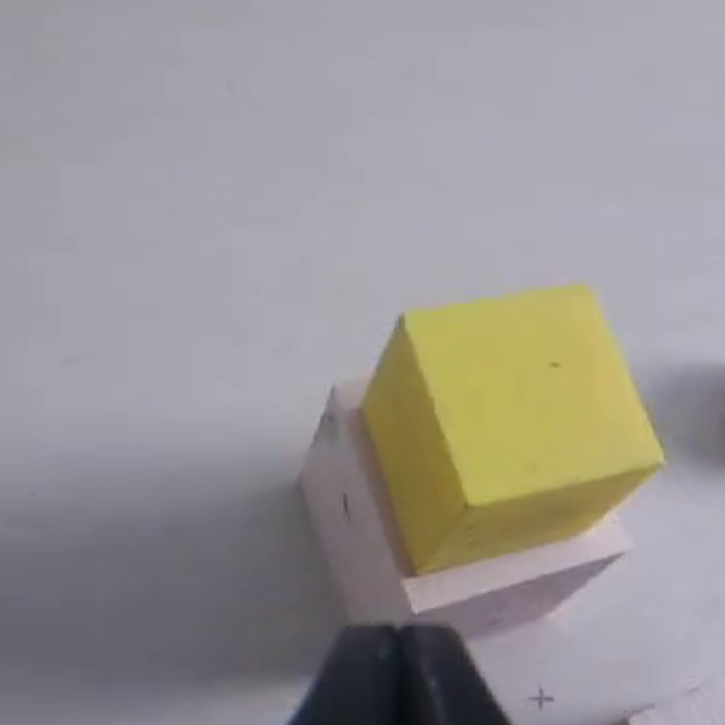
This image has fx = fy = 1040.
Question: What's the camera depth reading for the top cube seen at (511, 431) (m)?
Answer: Close to 0.280 metres.

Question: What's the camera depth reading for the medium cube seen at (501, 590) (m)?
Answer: Close to 0.329 metres.

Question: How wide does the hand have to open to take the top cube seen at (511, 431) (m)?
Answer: I'd say 0.080 metres.

